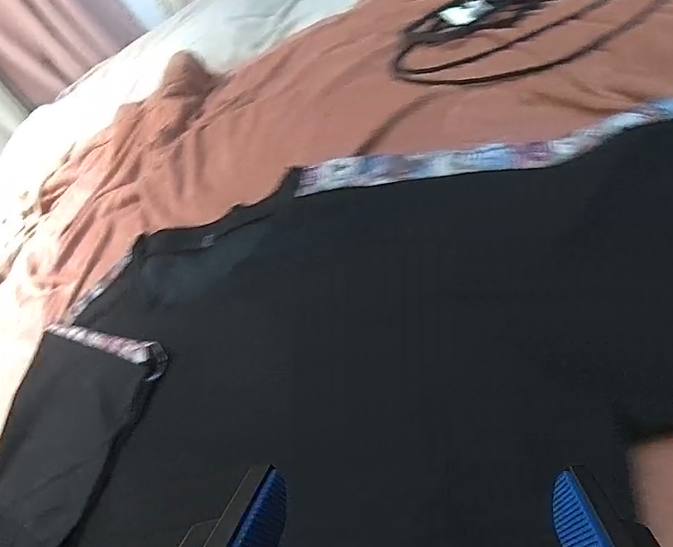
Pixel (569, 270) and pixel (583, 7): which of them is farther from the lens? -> pixel (583, 7)
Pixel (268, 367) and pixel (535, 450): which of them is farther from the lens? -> pixel (268, 367)
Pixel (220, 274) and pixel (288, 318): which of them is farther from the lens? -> pixel (220, 274)
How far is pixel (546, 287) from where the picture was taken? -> 23.7 cm
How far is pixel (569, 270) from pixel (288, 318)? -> 17.8 cm
